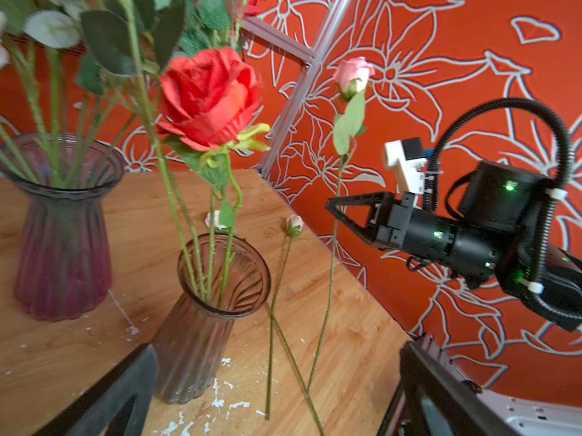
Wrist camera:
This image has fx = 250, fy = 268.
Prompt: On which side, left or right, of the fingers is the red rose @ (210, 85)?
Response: left

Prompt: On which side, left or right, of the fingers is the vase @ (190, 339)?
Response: left

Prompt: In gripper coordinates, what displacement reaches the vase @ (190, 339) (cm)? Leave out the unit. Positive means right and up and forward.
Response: (-9.1, -14.7, 12.3)

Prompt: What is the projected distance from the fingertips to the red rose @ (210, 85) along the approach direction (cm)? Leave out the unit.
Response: 10.1

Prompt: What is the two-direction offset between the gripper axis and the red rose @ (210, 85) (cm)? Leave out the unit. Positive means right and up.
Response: (-3.7, 8.5)

